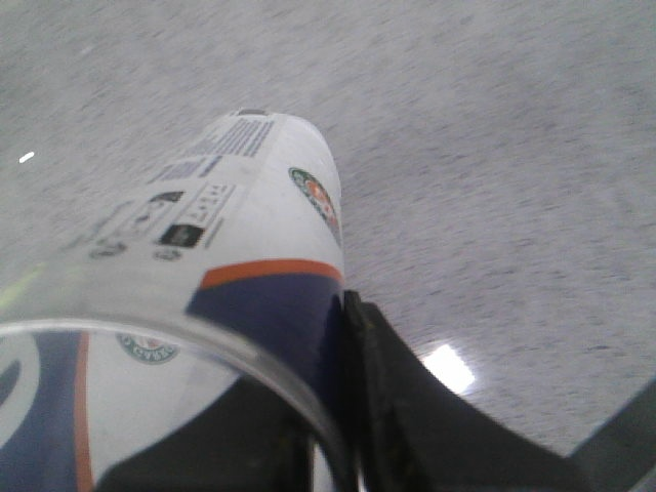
How far away from the viewer does the spot at pixel (293, 145) sit (inches)? -> 7.0 inches
How far away from the viewer does the spot at pixel (640, 300) sit (inches)? -> 11.9 inches
How far away from the viewer does the spot at pixel (290, 126) sit (inches)? -> 7.7 inches
How far away from the viewer does the spot at pixel (463, 300) sit (inches)? -> 11.9 inches
How far away from the viewer does the spot at pixel (412, 309) sit (inches)? -> 11.8 inches
How far away from the viewer does the spot at pixel (466, 201) sit (inches)? -> 12.5 inches
camera to the spot at pixel (609, 368) distance pls
(in inches) -> 11.5 inches
